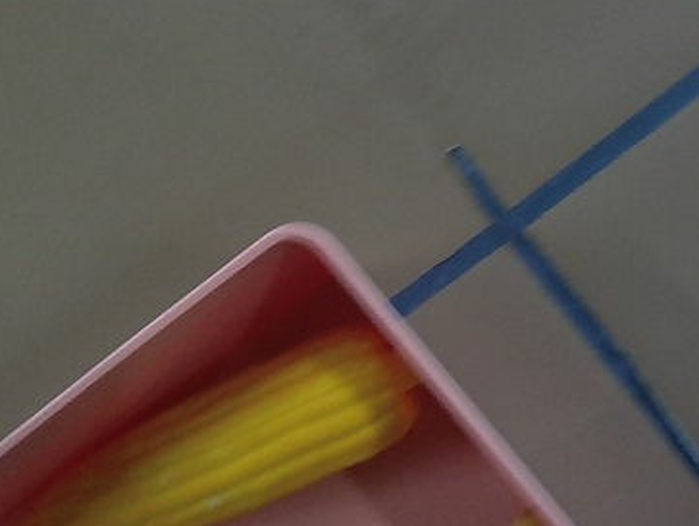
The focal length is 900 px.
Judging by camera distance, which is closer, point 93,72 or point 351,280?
point 351,280

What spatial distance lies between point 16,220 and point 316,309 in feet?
0.456

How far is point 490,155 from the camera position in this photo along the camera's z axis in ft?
1.206

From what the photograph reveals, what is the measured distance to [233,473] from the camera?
0.329 metres

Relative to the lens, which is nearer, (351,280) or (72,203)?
(351,280)

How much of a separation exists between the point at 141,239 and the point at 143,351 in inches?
4.29

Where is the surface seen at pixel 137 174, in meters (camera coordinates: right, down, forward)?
(-0.091, -0.038, 0.388)

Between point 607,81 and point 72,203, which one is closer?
point 607,81

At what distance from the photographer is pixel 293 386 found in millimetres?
326

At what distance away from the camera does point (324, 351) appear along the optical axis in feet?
1.087

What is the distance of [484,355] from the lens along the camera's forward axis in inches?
14.40

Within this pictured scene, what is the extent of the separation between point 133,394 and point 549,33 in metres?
0.217

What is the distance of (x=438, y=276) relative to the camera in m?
0.369

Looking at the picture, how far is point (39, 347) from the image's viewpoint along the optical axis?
392 mm

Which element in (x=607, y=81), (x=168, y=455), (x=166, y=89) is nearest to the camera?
(x=168, y=455)

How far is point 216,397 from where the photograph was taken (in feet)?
1.119

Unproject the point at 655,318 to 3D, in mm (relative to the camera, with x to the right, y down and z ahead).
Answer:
(123, 22, 357)

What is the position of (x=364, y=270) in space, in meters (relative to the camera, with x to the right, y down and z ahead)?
(0.006, 0.003, 0.373)

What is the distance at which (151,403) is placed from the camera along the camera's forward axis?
354 millimetres

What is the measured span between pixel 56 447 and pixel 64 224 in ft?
0.365

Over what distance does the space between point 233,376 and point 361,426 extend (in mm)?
72

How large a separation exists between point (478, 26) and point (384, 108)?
0.051m

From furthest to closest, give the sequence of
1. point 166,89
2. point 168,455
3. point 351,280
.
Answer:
point 166,89 > point 168,455 > point 351,280
